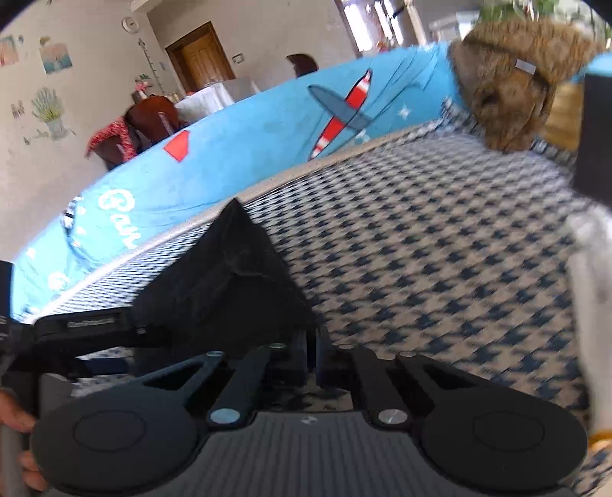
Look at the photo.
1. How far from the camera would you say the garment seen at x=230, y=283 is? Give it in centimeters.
23.5 cm
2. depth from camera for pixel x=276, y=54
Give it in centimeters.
309.5 cm
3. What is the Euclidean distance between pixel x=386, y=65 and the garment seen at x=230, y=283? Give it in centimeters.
48.9 cm
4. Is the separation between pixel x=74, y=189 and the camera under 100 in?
yes
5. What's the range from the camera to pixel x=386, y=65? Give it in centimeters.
42.8 cm
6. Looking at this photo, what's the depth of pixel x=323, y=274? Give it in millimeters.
264 mm
